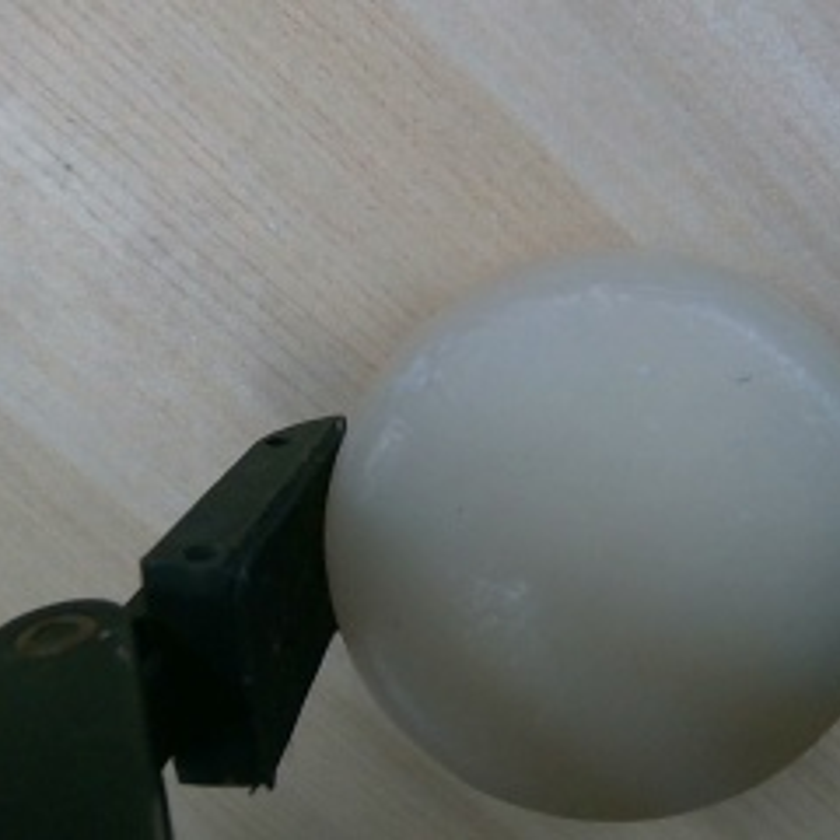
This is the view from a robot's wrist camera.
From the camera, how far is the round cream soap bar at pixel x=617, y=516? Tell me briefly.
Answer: The round cream soap bar at pixel x=617, y=516 sits about 7.5 cm away.
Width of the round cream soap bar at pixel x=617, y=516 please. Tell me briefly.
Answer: It measures about 6.2 cm.
